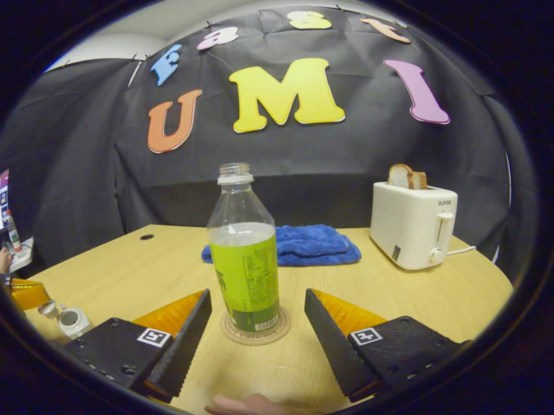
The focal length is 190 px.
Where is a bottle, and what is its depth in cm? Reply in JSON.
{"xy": [240, 226], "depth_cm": 14.7}
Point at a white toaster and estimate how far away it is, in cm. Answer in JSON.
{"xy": [412, 219], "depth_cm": 23.4}
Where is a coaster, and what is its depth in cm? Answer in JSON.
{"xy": [264, 338], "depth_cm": 17.7}
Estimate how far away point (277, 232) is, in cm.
47.9
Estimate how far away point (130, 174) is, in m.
0.838
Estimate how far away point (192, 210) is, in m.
0.705
